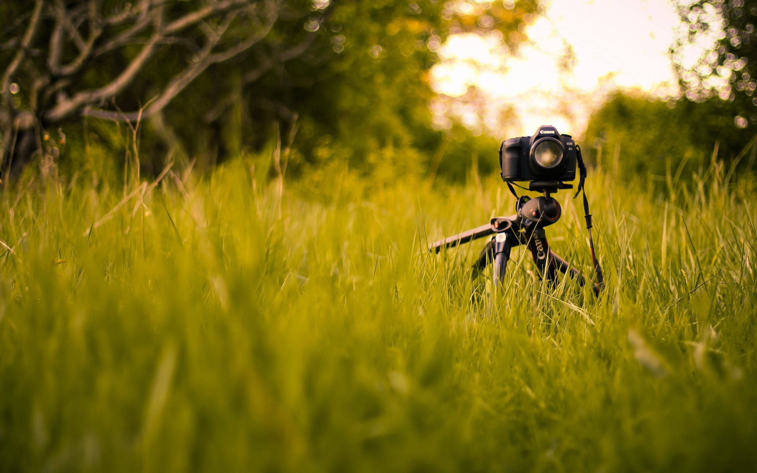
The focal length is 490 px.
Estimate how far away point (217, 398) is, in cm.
52.3
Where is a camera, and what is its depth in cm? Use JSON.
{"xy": [539, 157], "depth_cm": 95.4}
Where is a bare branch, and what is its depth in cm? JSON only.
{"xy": [194, 68], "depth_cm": 267.6}
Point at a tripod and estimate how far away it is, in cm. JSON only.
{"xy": [525, 235], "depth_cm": 98.6}
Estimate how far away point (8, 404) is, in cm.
58.3
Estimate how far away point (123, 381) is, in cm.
53.8
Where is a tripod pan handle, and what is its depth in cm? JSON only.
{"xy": [472, 234], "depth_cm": 102.3}
